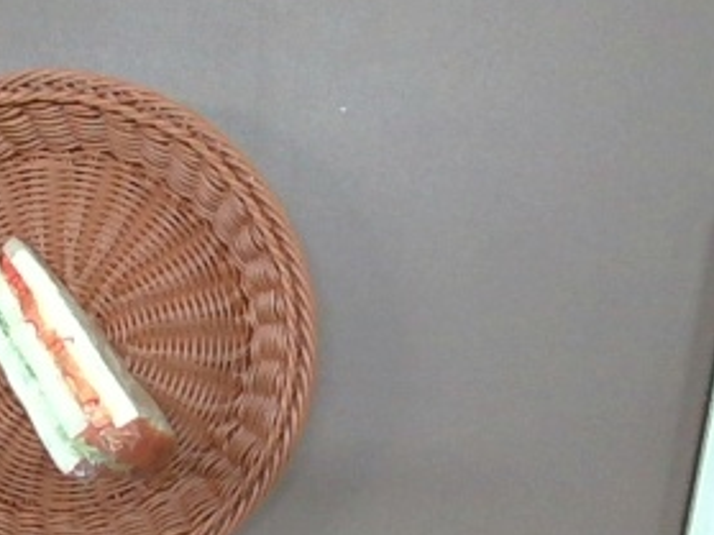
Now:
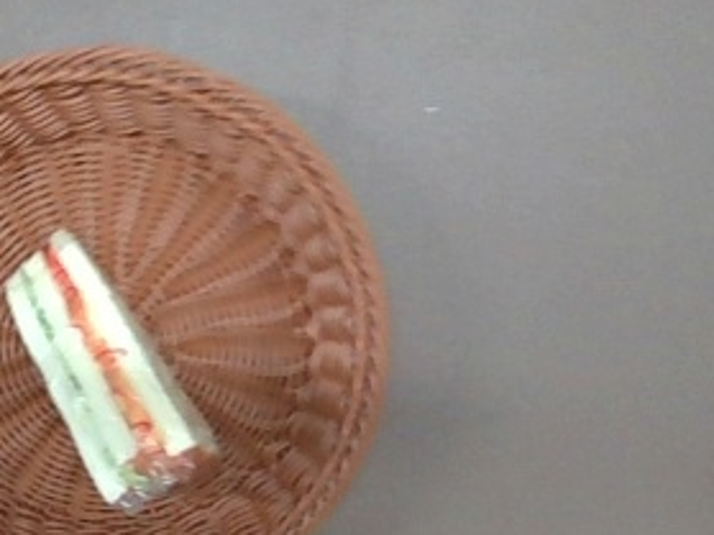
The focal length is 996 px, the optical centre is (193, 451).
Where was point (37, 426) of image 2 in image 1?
[4, 423]
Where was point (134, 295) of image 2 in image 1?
[84, 295]
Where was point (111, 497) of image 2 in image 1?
[67, 470]
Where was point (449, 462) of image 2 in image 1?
[390, 432]
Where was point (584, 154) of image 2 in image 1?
[486, 139]
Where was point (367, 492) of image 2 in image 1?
[316, 467]
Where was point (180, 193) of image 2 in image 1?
[120, 199]
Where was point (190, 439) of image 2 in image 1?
[135, 412]
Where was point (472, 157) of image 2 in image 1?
[384, 149]
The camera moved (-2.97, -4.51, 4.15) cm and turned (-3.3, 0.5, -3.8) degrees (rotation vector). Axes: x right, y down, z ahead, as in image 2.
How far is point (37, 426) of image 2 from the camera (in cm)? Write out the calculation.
Same point in image 1: (4, 423)
Lens distortion: small
With the camera's turn undone = (4, 423) rotated by (3.3, -0.5, 3.8) degrees = (-2, 353)
Disparity in y = 353 - 426 = -73 px
Pixels from centre = 353 - 451 = -98 px
Depth = (focal length × move down - pixels from centre × move ahead) / disparity = (996 × (-4.51) - (-98) × 4.15) / (-73) = (-4491.96 - (-406.7)) / (-73) = -4085.26 / (-73) = 56.0 cm
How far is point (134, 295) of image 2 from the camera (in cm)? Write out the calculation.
Same point in image 1: (84, 295)
Lens distortion: small
With the camera's turn undone = (84, 295) rotated by (3.3, -0.5, 3.8) degrees = (87, 228)
Disparity in y = 228 - 295 = -67 px
Pixels from centre = 228 - 451 = -223 px
Depth = (focal length × move down - pixels from centre × move ahead) / disparity = (996 × (-4.51) - (-223) × 4.15) / (-67) = (-4491.96 - (-925.45)) / (-67) = -3566.51 / (-67) = 53.2 cm
